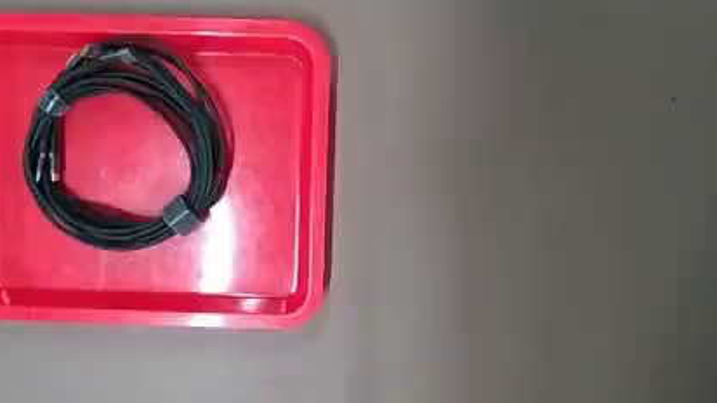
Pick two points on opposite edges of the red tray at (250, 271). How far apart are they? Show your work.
Real span ≈ 26.3 cm
Opposite edges: (129, 321), (136, 16)
Apparent span = √((136 - 129)² + (321 - 16)²) = 305 px
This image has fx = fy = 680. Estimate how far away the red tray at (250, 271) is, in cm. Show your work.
Depth = focal length · real span / apparent span = 680 · 26.3 / 305 = 58.6 cm
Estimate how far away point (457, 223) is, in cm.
60.9
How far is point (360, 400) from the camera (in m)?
0.638
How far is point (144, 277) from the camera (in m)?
0.621
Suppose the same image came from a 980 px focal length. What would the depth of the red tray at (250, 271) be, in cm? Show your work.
Depth = focal length · real span / apparent span = 980 · 26.3 / 305 = 84.5 cm
